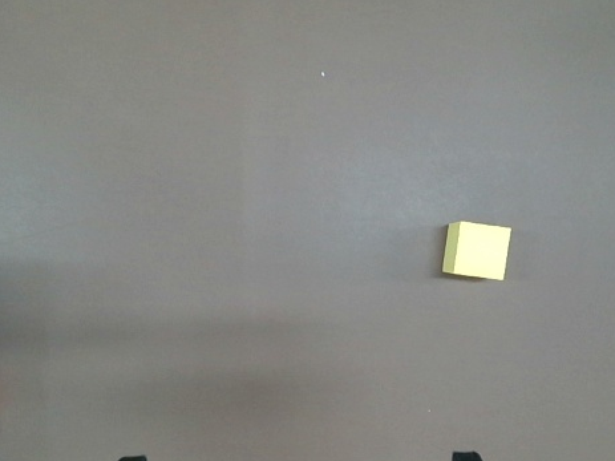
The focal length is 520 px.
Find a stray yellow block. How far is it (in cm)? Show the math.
Pixel: (478, 247)
Edge pixels: (472, 276), (480, 223)
Size in the image = sqrt((480 - 472)^2 + (276 - 223)^2) = 54 px
Actual size: about 6.1 cm
Depth = focal length * actual size / size in the image = 520 * 6.1 / 54 = 58.7 cm
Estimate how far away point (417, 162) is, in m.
0.647
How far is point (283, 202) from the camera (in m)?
0.648
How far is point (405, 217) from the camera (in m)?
0.652
